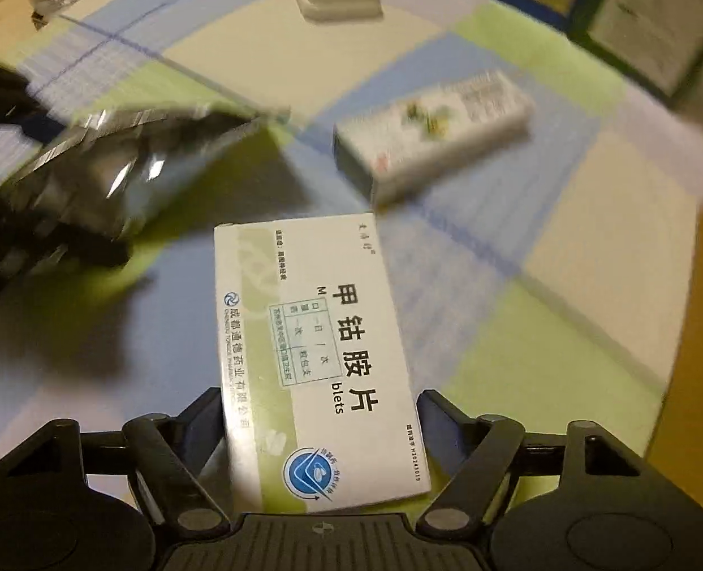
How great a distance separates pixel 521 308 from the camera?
7.51 inches

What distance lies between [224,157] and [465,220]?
131mm

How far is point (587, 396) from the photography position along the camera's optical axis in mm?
174

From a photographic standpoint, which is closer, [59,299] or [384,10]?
[59,299]

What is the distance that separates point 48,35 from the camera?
0.27 meters

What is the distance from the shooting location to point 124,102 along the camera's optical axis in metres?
0.23

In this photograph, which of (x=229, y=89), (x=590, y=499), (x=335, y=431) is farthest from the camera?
(x=229, y=89)

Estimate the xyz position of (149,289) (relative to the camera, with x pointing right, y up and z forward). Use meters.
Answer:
(-0.091, -0.001, 0.177)

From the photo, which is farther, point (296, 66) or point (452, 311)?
point (296, 66)

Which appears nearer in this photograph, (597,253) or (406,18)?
(597,253)

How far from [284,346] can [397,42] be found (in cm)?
24.6

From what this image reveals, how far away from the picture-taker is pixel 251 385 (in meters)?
0.13

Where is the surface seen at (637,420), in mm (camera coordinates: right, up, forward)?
(146, -66, 170)

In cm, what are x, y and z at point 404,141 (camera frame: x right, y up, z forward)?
(2.6, 6.9, 19.3)

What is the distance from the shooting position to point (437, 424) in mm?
118

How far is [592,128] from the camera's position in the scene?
256 mm

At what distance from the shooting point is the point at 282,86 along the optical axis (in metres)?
0.24

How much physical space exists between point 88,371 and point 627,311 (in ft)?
0.88

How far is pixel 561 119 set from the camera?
255 mm

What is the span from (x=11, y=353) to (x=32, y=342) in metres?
0.01

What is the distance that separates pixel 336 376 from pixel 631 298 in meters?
0.17

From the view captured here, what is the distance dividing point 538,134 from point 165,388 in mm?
257

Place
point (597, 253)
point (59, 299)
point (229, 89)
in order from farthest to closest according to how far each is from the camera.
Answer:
1. point (229, 89)
2. point (597, 253)
3. point (59, 299)
